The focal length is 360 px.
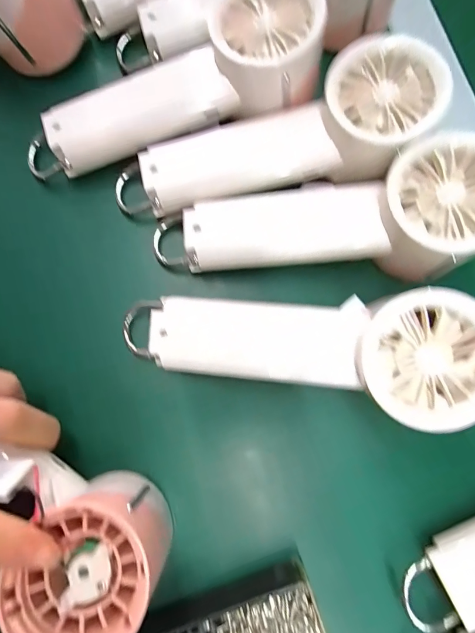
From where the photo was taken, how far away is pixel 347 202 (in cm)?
20.4

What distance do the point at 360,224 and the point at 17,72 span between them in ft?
0.82

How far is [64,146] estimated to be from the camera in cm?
21.8

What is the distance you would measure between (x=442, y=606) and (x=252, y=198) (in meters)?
0.25

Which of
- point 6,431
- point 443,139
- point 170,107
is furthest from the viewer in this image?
point 170,107

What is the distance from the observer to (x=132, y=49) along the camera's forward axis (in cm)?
24.7

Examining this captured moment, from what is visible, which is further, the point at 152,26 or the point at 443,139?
the point at 152,26

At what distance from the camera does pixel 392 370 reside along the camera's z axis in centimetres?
17.3

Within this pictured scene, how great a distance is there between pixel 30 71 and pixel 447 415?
1.053 feet

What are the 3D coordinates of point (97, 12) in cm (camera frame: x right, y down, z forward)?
(-8.9, -19.4, 22.9)

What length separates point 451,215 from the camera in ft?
0.59

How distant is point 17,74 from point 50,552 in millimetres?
290

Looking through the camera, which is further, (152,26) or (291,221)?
(152,26)

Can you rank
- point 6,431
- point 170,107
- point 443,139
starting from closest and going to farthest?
point 6,431
point 443,139
point 170,107

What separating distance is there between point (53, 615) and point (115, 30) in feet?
1.11

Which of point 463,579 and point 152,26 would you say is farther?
point 152,26

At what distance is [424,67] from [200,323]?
0.18 m

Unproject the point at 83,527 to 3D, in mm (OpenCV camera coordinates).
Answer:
(-69, 95, 162)

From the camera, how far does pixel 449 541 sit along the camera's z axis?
0.19 metres

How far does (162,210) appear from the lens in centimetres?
22.6

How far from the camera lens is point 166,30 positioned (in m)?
0.24

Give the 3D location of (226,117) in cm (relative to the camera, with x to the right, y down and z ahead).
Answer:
(-0.7, -12.3, 22.2)

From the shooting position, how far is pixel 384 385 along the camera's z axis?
17.2 centimetres
